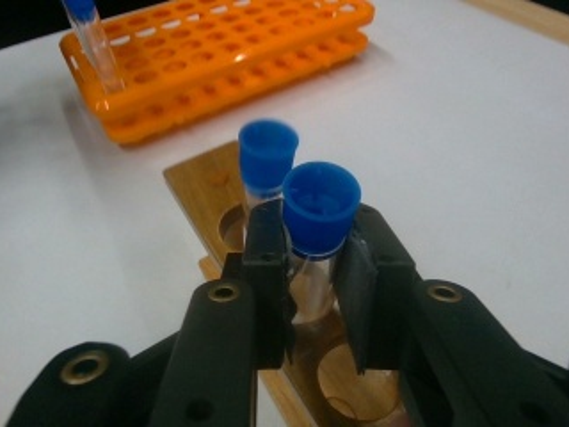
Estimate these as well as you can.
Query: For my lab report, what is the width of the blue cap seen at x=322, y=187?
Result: Approximately 0.5 inches.
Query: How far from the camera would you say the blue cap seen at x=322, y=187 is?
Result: Approximately 3.0 inches.
